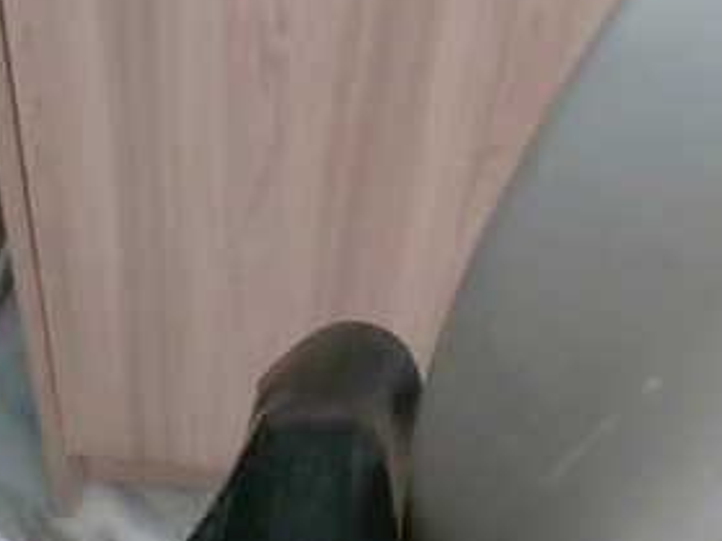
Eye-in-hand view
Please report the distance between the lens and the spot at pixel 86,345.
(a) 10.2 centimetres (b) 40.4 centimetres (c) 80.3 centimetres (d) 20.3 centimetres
c
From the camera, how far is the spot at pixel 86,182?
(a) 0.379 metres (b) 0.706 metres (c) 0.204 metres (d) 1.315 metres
b
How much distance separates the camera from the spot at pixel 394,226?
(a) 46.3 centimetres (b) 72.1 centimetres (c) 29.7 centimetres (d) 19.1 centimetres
b
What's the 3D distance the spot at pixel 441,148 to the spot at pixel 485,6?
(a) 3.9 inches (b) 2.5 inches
a
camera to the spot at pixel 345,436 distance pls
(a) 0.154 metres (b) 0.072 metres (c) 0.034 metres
b
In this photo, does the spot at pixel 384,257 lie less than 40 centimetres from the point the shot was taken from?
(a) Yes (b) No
b
